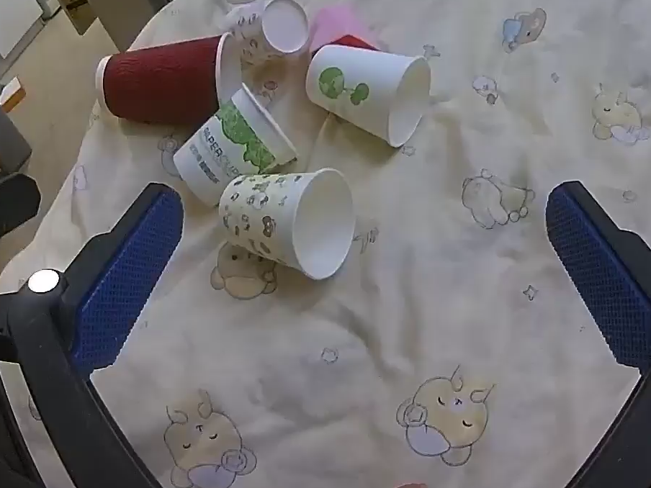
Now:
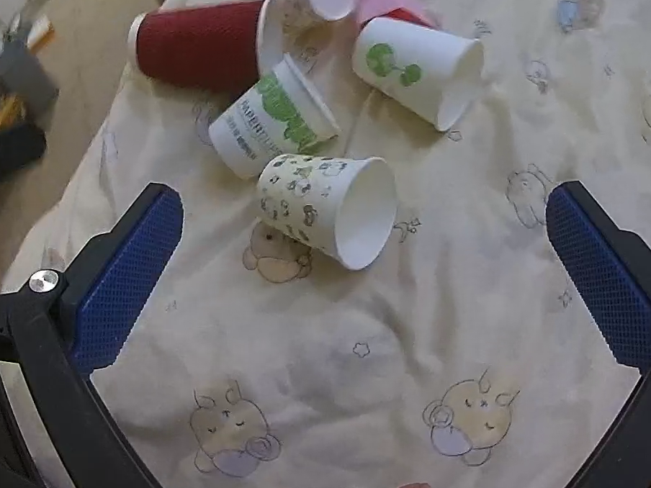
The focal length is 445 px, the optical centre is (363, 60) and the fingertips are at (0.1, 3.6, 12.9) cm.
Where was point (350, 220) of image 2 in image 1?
[309, 231]
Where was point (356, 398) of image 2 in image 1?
[328, 406]
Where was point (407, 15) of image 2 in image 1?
[355, 41]
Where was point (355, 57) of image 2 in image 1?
[308, 84]
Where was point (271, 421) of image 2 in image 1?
[244, 433]
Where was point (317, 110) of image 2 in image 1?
[275, 134]
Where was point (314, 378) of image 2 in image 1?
[285, 388]
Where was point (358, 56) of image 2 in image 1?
[310, 82]
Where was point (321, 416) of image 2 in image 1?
[294, 426]
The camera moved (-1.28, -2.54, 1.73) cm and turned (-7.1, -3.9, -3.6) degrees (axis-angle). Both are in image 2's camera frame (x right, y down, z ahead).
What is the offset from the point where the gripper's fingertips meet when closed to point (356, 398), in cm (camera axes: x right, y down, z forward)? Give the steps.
Same point in image 1: (328, 406)
Lens distortion: noticeable, but triangulation still works here
With the camera's turn undone = (328, 406) rotated by (7.1, 3.9, 3.6) degrees = (342, 322)
Shift in y = 322 − 398 = -76 px
Pixels from centre = 322 − 60 = 262 px
Depth = (focal length × move down − pixels from centre × move ahead) / shift = (445 × (-2.54) − 262 × 1.73) / (-76) = (-1130.3 − 453.26) / (-76) = -1583.56 / (-76) = 20.8 cm
Right of the camera ≈ -0.4 cm
Down from the camera ≈ 20.1 cm
From the fingertips = (right, down, depth) − fingertips = (-0.4, 20.1, 20.8) − (0.1, 3.6, 12.9) = (-0.5, 16.5, 7.9) cm
Would closing now pinch that exact spot? no
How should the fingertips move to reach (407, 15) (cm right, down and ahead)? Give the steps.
Same point in image 1: (355, 41)
Lens distortion: small
With the camera's turn undone = (355, 41) rotated by (7.1, 3.9, 3.6) degrees = (388, -14)
Shift in y = -14 − 15 = -29 px
Pixels from centre = -14 − 60 = -74 px
Depth = (focal length × move down − pixels from centre × move ahead) / shift = (445 × (-2.54) − (-74) × 1.73) / (-29) = (-1130.3 − (-128.02)) / (-29) = -1002.28 / (-29) = 34.6 cm
Right of the camera = (x − centre x) × depth / focal length = (407 − 363) × 34.6 / 445 = 3.4 cm
Down from the camera = (y − centre y) × depth / focal length = (15 − 60) × 34.6 / 445 = -3.5 cm
From the fingertips = (right, down, depth) − fingertips = (3.4, -3.5, 34.6) − (0.1, 3.6, 12.9) = (3.3, -7.1, 21.7) cm
Would closing now pinch that exact spot? no
